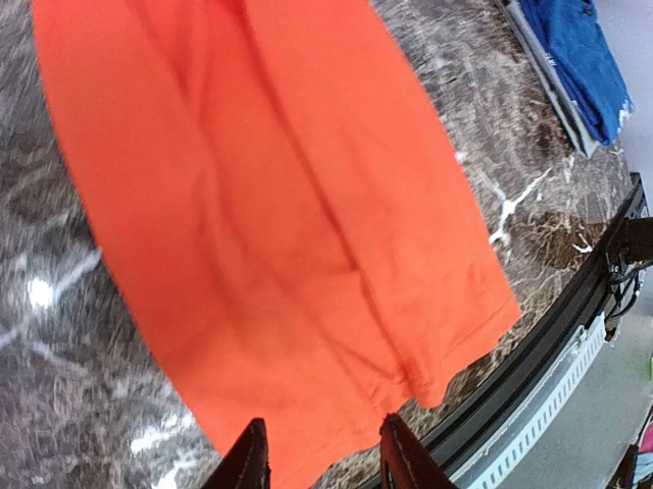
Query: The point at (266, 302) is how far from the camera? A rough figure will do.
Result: 17 cm.
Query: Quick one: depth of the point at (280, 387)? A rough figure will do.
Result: 17 cm.
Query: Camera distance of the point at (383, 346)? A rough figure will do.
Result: 20 cm.
